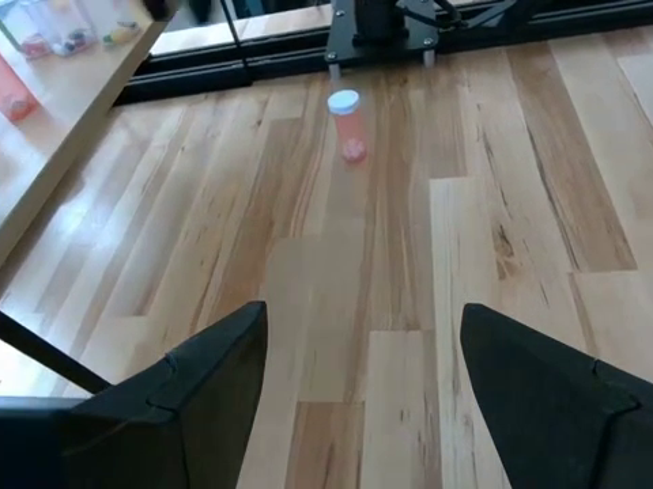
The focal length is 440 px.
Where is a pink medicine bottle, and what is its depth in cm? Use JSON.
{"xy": [344, 102], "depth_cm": 36.6}
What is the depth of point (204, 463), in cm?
6.5
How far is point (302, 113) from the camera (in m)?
0.477
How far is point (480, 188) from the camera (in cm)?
35.6
